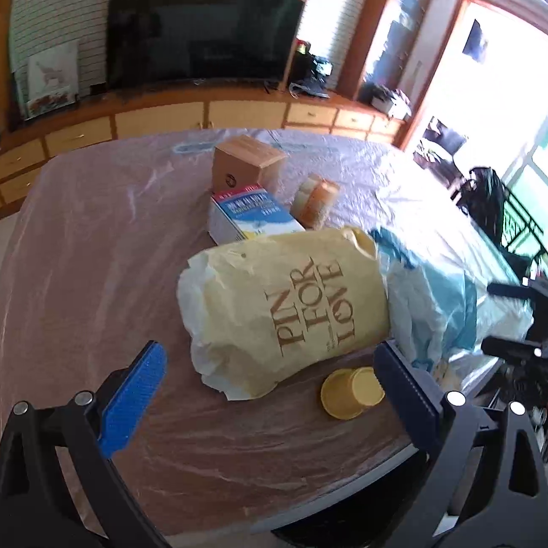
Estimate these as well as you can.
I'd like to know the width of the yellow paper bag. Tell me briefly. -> The yellow paper bag: about 8.0 cm.
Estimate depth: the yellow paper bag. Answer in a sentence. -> Its depth is about 13.5 cm.
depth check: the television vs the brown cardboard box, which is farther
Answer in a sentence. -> I think the television.
